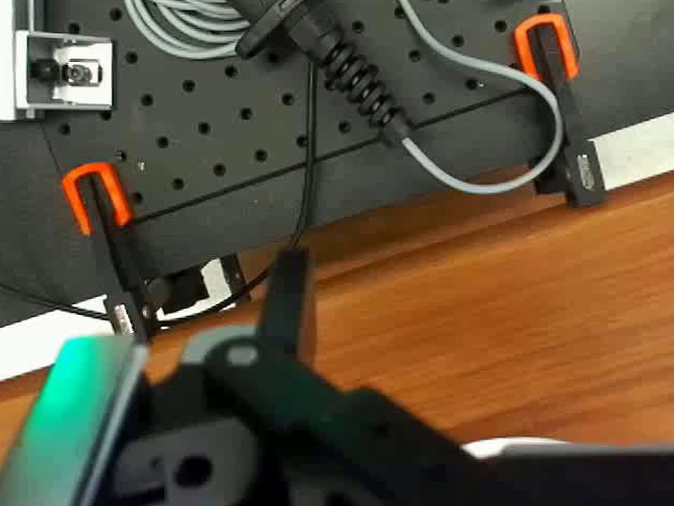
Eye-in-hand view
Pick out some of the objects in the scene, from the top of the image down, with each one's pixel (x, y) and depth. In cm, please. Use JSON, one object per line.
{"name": "orange black clamp", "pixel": [544, 45], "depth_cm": 41.6}
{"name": "orange black clamp", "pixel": [97, 201], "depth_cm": 44.3}

